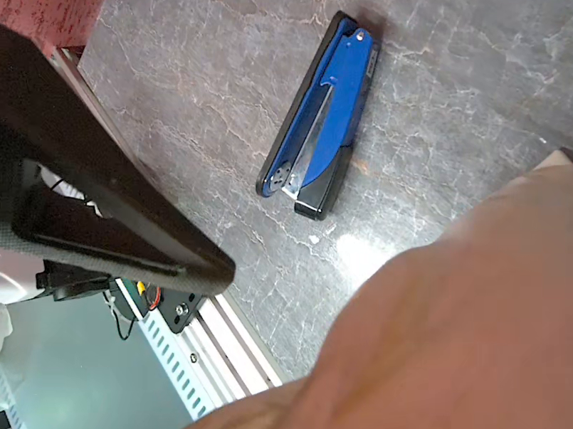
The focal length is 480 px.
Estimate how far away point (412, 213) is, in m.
0.371
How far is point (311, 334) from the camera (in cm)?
43.1
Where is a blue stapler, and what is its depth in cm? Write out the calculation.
Pixel: (313, 146)
Edge pixels: (294, 100), (357, 129)
Span in pixels = √((357 − 294)² + (129 − 100)²) = 69 px
True span ≈ 5.5 cm
Depth = focal length × true span ÷ span in pixels = 480 × 5.5 ÷ 69 = 38.3 cm
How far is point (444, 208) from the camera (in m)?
0.356
